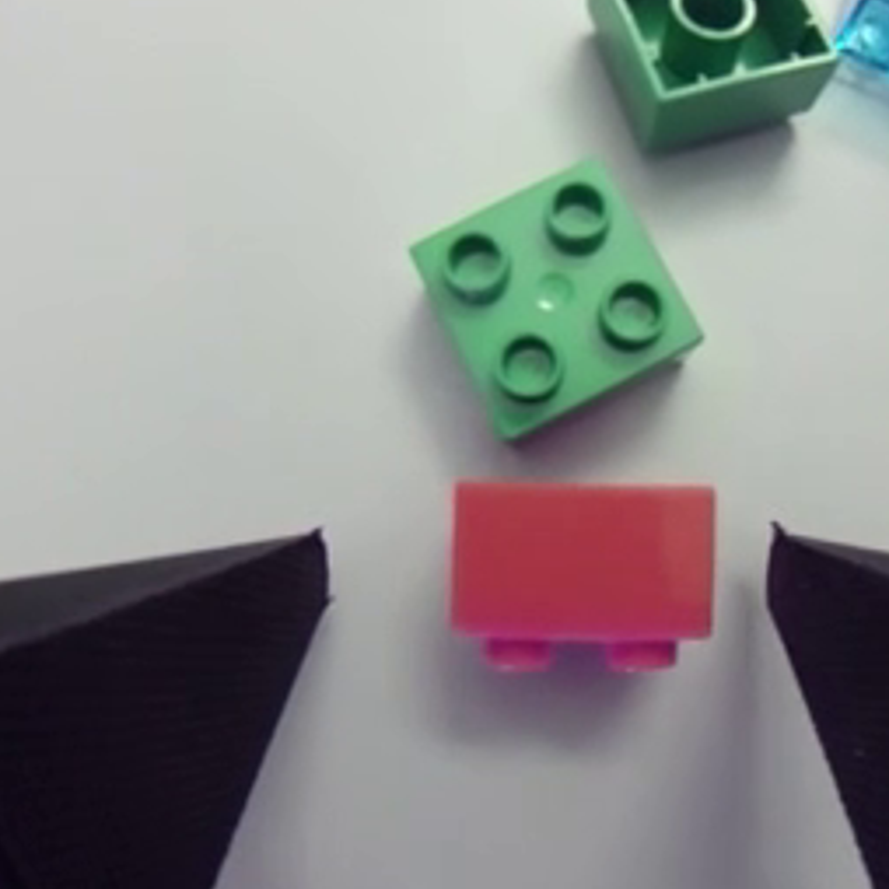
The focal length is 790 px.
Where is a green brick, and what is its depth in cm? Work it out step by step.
Position in the image: (558, 302)
Opposite edges: (456, 346), (653, 248)
Span in the image = sqrt((653 - 456)^2 + (346 - 248)^2) = 220 px
Physical span ≈ 3.1 cm
Depth = focal length * physical span / span in the image = 790 * 3.1 / 220 = 11.1 cm
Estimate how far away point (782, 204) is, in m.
0.13
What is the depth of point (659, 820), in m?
0.11
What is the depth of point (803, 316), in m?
0.13
